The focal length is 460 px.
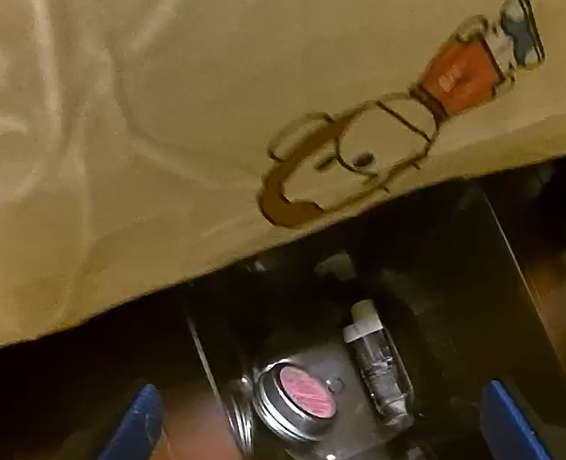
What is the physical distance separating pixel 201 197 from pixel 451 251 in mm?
168

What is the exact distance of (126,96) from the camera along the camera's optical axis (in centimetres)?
9.3

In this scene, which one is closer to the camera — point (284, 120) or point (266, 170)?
point (284, 120)

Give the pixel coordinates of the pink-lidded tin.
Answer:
(306,402)

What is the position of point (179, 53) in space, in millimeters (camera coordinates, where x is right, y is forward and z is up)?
(-22, 89, 37)

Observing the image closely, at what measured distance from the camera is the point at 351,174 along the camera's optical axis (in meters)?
0.17

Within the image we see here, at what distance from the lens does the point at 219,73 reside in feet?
0.33

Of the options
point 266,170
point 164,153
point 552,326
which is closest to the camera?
point 164,153

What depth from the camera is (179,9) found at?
0.262 feet

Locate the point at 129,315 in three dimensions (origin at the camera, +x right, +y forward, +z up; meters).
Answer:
(-0.087, 0.244, -0.046)

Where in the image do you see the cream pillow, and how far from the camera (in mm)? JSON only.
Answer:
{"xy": [101, 43], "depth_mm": 78}

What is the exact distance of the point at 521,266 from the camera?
0.876ft

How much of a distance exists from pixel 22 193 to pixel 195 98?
0.05 m

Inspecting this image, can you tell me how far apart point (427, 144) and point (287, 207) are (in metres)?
0.06

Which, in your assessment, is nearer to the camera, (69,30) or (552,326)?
(69,30)

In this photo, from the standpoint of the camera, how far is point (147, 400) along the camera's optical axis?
0.10m

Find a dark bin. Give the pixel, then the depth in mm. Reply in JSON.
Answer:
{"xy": [480, 259], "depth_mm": 255}

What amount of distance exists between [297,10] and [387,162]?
0.307ft

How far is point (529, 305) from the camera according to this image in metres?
0.25

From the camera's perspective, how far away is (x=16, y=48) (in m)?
0.07
